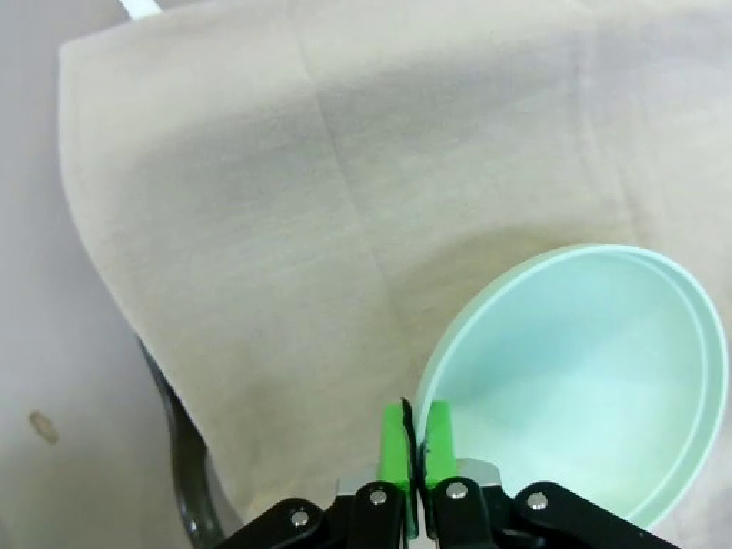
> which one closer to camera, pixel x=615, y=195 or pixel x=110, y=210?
Pixel x=110, y=210
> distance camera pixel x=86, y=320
17.0 centimetres
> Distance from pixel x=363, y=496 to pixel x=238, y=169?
11.5 centimetres
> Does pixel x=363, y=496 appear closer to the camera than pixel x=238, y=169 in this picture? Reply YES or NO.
YES
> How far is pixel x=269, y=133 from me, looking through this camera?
17.2 centimetres
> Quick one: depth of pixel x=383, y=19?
17.9 centimetres
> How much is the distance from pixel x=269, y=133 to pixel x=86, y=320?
9.5 centimetres
